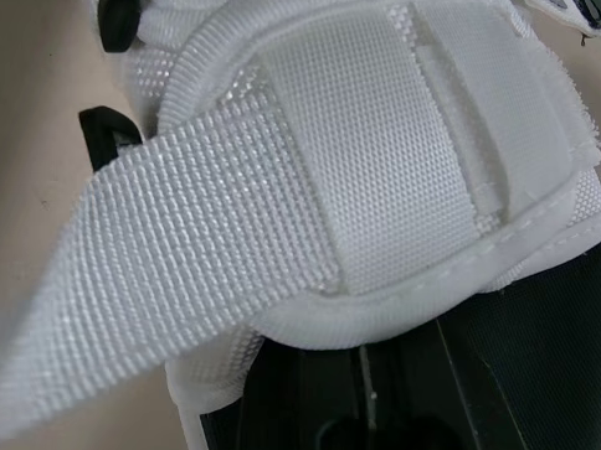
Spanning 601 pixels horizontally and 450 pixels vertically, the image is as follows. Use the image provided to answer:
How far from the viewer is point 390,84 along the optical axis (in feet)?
0.21

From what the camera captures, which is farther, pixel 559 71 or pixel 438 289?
pixel 559 71

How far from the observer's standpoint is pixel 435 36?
0.07 m

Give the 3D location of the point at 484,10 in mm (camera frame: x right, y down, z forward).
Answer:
(29, -34, 75)

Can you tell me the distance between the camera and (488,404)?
5.7 centimetres

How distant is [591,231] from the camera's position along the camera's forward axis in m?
0.08

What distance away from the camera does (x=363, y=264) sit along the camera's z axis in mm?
59

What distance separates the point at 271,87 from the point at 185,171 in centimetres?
1.5

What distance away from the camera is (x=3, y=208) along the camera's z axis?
120 mm

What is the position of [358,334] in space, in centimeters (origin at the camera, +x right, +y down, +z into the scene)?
(0.7, 1.4, 6.1)

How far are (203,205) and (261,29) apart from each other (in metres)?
0.02

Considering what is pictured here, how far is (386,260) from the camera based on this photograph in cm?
6.0

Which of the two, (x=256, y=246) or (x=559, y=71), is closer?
(x=256, y=246)

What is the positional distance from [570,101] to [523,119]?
2.0cm

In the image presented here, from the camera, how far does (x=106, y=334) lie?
56 mm

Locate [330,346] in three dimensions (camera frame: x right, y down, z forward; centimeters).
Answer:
(0.4, 1.5, 6.1)

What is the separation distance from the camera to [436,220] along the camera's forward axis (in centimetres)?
6.2

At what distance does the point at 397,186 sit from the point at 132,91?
1.65 inches

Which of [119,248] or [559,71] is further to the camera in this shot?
[559,71]

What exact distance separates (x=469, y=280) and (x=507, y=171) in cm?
1.6

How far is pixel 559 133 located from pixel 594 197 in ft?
0.05
